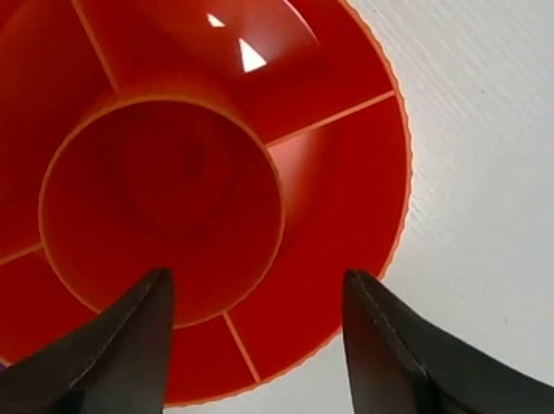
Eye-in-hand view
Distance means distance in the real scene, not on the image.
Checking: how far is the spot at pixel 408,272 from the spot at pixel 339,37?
14.6cm
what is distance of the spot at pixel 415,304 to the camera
31.4cm
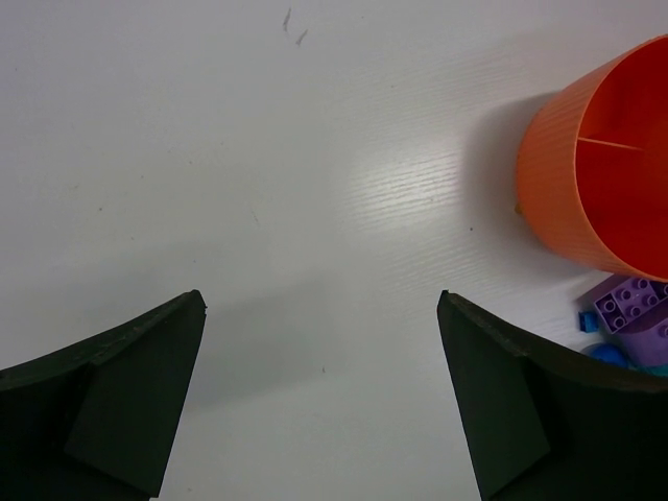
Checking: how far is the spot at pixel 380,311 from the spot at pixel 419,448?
12.0cm
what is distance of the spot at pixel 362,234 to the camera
32.3cm
